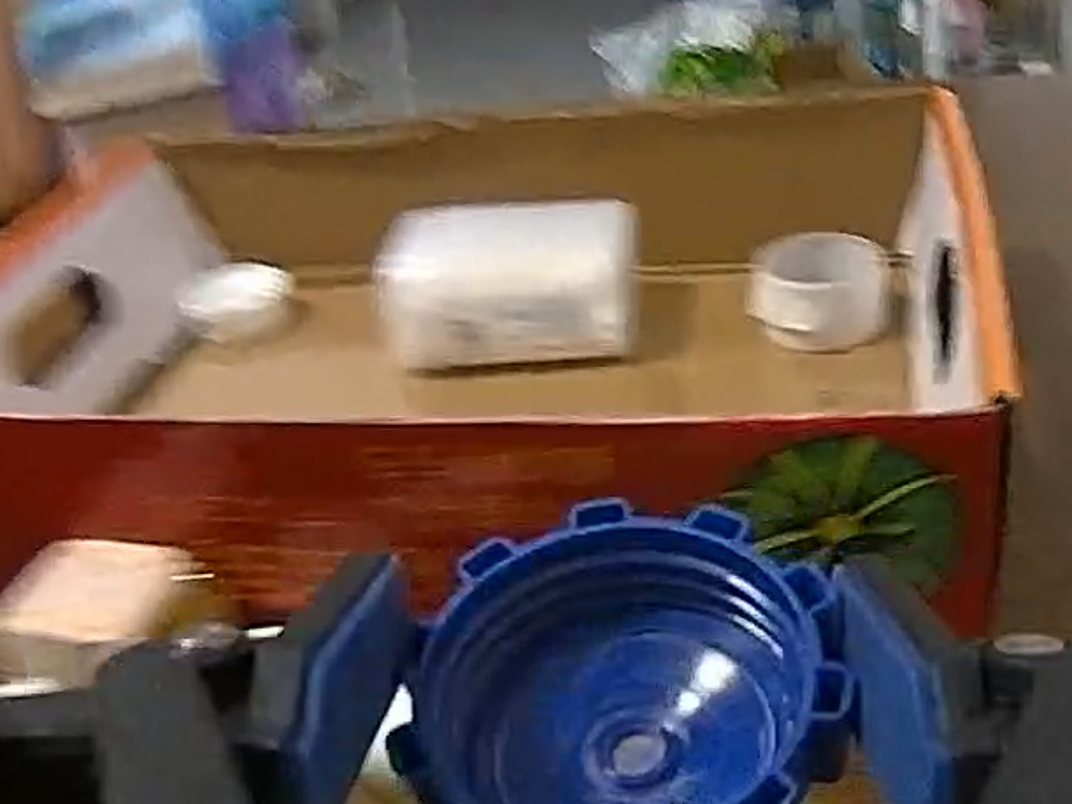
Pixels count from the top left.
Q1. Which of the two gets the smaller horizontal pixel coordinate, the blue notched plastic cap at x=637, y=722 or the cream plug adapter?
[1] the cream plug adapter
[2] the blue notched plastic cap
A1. 1

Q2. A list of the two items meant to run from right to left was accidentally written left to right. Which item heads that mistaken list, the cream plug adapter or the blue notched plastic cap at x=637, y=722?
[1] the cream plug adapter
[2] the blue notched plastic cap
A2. 1

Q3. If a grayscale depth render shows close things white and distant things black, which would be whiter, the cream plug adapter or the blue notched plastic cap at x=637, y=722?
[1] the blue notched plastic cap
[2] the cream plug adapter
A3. 1

